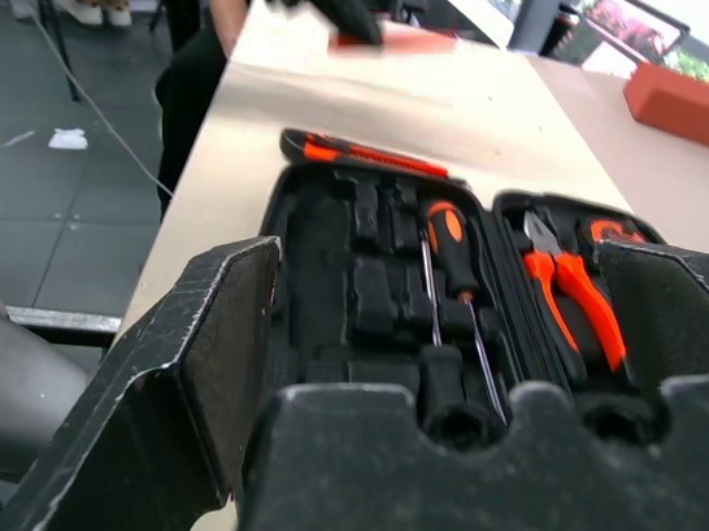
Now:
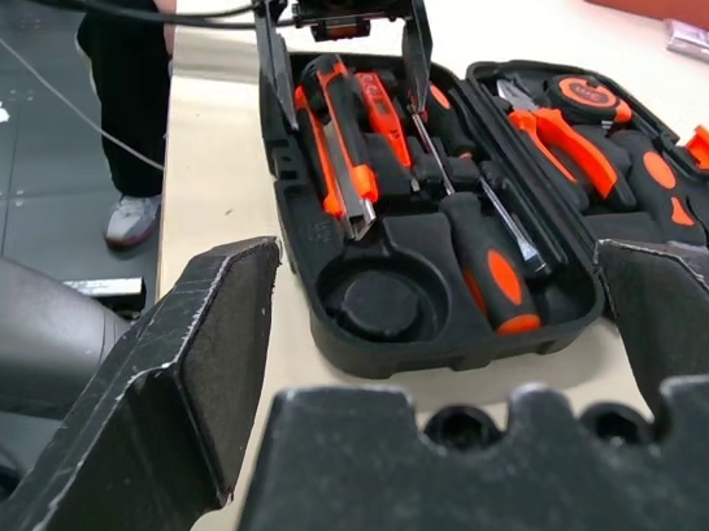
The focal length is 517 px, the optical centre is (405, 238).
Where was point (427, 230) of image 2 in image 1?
[399, 388]
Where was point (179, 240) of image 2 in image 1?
hidden
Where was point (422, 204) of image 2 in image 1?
[403, 345]
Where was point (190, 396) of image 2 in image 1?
on the gripper
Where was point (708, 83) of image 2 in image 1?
out of view
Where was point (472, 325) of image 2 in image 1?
hidden
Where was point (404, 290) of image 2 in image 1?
hidden
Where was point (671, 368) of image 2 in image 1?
on the gripper
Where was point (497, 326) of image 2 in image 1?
hidden
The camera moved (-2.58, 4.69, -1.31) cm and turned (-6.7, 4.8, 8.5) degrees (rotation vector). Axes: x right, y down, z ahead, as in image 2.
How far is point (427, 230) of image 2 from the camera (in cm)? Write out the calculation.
In image 1: (399, 388)
Lens distortion: small
With the camera's turn undone = (399, 388) rotated by (6.7, -4.8, -8.5) degrees = (374, 327)
Parallax in y = 327 − 230 = 97 px
Pixels from centre = 327 − 238 = 89 px
Depth = (focal length × move down − pixels from centre × move ahead) ÷ parallax = (517 × 4.69 − 89 × (-1.31)) ÷ 97 = (2424.73 − (-116.59)) ÷ 97 = 2541.32 ÷ 97 = 26.2 cm
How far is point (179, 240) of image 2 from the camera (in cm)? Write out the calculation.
In image 1: hidden, so can't triangulate
Depth by eye ≈ 24.9 cm
